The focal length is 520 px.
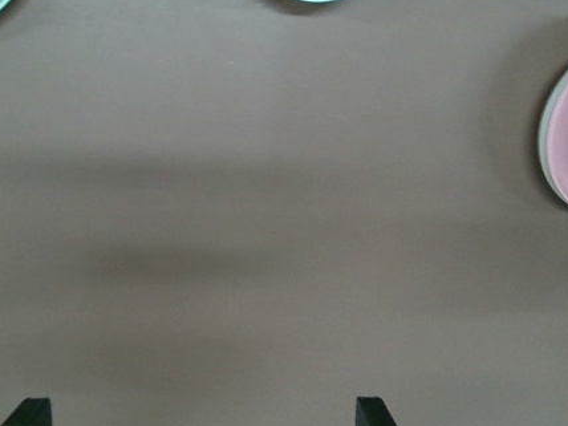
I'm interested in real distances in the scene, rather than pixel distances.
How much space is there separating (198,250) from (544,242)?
0.410 meters

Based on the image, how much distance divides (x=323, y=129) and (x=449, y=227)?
0.191 meters

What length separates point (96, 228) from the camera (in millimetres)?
522

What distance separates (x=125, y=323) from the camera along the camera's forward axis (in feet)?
1.825

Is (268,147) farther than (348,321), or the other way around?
(348,321)

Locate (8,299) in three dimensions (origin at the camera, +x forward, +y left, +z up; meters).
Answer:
(0.523, 0.294, -0.092)

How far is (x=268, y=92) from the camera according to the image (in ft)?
1.714

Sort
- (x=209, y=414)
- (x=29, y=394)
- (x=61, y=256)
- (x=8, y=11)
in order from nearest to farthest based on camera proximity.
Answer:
(x=8, y=11), (x=61, y=256), (x=29, y=394), (x=209, y=414)

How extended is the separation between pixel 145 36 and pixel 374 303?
1.267ft

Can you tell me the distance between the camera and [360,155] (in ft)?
1.840

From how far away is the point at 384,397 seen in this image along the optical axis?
2.139ft

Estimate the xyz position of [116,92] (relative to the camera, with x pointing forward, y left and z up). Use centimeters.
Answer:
(49.1, 16.5, 11.9)

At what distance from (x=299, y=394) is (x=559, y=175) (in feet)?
1.273

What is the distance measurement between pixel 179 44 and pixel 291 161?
163 mm

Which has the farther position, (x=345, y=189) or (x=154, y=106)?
(x=345, y=189)

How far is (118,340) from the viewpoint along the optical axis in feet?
1.837

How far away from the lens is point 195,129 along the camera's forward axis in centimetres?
51.6

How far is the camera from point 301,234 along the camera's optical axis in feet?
1.872

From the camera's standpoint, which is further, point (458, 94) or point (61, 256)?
point (458, 94)

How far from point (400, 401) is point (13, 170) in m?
0.527

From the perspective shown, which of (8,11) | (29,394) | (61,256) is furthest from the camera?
(29,394)

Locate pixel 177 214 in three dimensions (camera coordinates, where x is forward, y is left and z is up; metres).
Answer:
(0.535, 0.113, -0.001)

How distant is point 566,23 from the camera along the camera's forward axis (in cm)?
56.9
